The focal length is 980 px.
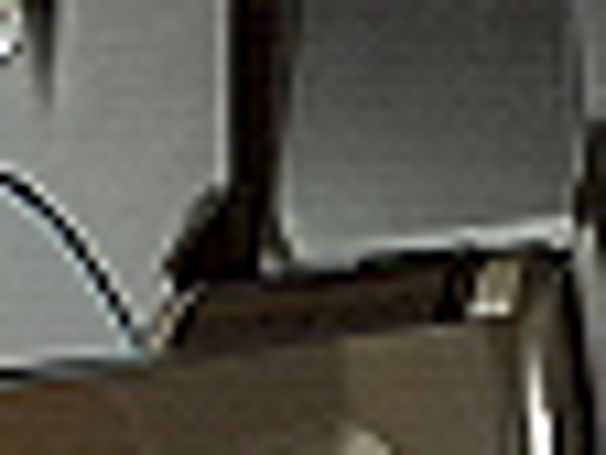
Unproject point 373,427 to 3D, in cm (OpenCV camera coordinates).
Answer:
(2.0, 5.6, 27.6)

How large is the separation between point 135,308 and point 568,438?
271 millimetres

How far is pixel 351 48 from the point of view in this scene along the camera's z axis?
53.4 cm

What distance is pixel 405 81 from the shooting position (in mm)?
508

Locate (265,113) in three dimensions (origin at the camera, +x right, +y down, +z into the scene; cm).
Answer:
(-1.9, -6.2, 54.5)

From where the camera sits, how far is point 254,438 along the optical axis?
22.5 cm

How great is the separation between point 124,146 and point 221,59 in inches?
2.97

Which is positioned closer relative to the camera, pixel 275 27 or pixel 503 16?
pixel 503 16

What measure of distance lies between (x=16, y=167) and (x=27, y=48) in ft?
0.235

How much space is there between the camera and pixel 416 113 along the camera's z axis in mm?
500

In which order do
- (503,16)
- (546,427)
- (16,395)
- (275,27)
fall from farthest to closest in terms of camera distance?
1. (275,27)
2. (503,16)
3. (546,427)
4. (16,395)

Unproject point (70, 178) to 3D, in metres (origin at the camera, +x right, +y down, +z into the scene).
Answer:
(-0.128, -0.028, 0.584)

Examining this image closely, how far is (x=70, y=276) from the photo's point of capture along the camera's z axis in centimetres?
57.1

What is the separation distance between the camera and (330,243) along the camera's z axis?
20.16 inches

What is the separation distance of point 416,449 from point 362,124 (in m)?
0.256

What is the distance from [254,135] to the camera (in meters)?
0.540

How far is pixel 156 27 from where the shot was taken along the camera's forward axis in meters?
0.567

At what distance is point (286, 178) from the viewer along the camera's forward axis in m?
0.537

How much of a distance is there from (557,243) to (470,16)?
0.135m

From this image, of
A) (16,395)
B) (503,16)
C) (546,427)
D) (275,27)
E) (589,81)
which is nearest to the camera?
(16,395)

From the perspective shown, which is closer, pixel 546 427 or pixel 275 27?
pixel 546 427

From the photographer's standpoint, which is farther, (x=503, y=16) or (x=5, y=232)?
(x=5, y=232)

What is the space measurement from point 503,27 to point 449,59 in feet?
0.108
